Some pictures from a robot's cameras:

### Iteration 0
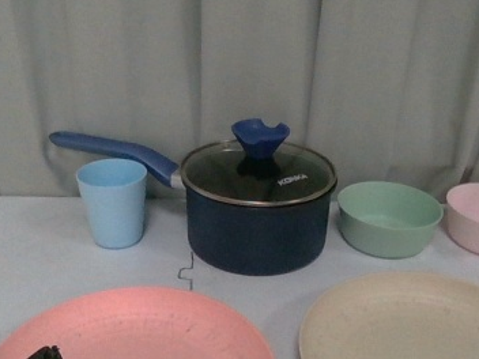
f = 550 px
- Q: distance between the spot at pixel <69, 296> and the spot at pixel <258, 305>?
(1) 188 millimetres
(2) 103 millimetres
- 1
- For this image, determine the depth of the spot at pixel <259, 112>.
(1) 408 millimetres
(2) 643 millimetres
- 2
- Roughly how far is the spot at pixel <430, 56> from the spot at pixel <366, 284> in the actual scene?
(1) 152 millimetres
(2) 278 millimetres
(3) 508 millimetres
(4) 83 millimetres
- 2

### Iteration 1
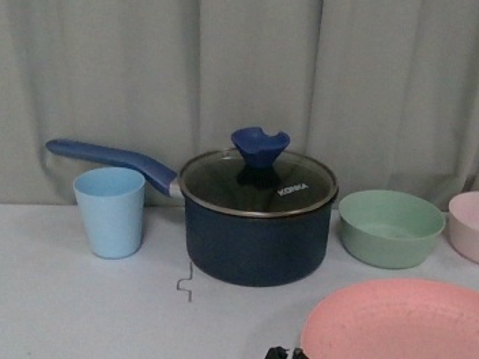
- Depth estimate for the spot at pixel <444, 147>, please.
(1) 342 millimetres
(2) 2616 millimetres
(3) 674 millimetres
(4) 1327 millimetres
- 3

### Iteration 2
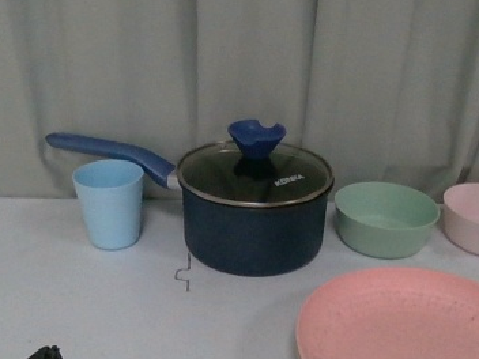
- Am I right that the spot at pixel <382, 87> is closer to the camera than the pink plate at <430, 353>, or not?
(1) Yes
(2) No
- 2
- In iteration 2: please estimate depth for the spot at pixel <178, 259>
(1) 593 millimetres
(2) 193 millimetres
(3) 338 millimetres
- 1
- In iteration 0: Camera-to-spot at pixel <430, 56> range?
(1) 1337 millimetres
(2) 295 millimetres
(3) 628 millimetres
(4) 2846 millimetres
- 3
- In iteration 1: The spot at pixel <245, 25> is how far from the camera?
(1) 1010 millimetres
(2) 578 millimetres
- 2
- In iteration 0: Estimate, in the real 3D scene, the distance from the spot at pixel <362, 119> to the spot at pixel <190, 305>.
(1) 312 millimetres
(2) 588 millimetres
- 1
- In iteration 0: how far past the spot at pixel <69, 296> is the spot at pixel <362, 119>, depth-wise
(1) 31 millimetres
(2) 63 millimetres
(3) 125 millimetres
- 3
